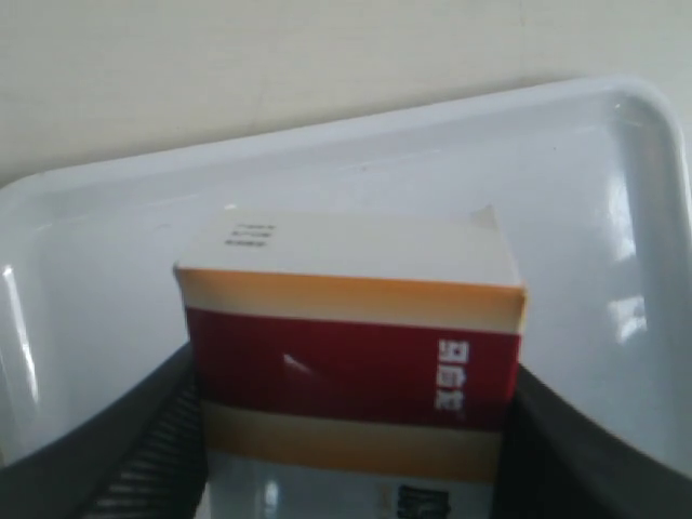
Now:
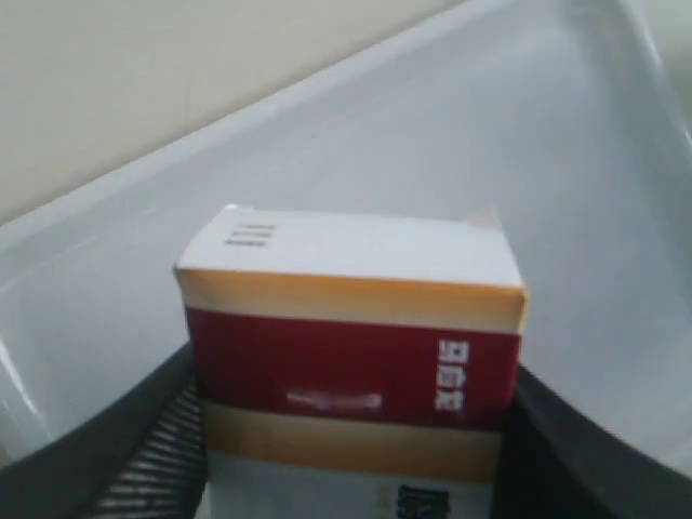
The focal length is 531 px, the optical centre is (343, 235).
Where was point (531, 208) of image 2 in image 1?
[543, 286]
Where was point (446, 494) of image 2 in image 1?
moved
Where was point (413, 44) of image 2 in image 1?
[477, 110]
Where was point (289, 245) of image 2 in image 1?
moved
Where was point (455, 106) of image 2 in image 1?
[499, 175]
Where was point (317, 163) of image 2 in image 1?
[361, 194]
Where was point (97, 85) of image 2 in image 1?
[177, 67]
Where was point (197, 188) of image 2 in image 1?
[243, 188]
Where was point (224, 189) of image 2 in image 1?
[268, 196]
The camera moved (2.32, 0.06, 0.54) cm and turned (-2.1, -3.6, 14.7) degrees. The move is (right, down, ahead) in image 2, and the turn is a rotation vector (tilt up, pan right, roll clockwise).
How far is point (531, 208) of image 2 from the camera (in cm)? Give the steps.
In image 1: (543, 286)
Lens distortion: small
With the camera's turn undone = (543, 286) rotated by (2.1, 3.6, -14.7) degrees = (586, 210)
Parallax in x = 586 - 531 = 55 px
Pixels from centre = 586 - 343 = 243 px
Depth = (focal length · move right - pixels from centre · move ahead) / parallax = (531 · 2.32 - 243 · 0.54) / 55 = (1231.92 - 131.22) / 55 = 1100.7 / 55 = 20.0 cm
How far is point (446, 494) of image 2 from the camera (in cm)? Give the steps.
In image 1: it moved, so can't triangulate
Depth by eye ≈ 9.4 cm
